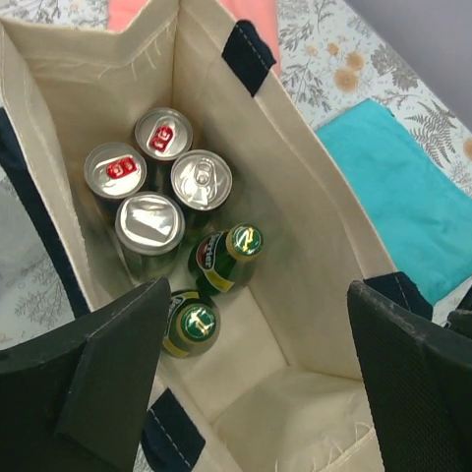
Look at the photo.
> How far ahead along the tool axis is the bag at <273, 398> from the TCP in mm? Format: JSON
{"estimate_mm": 26}
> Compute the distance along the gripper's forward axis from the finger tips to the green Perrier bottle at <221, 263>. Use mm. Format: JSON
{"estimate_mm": 116}
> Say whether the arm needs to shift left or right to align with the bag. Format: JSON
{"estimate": "right"}
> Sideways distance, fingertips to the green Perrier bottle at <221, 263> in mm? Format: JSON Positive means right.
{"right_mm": -31}
